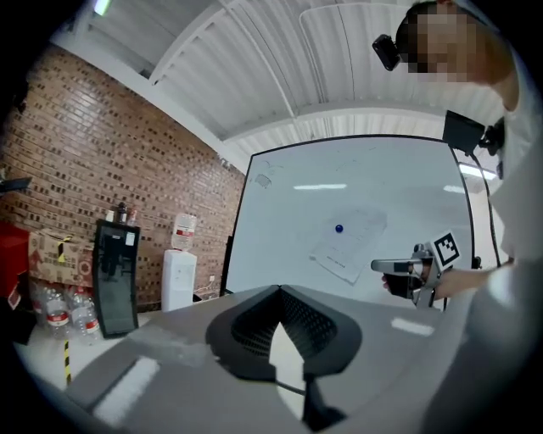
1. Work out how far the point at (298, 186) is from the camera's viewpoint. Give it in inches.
about 23.3 inches
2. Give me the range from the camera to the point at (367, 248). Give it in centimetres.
about 40.5 centimetres
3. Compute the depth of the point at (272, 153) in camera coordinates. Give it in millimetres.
about 713 millimetres
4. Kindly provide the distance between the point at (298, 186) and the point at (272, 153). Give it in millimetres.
about 288 millimetres
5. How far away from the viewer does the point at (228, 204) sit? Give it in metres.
about 2.114 metres
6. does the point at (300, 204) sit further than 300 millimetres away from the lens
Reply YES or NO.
YES
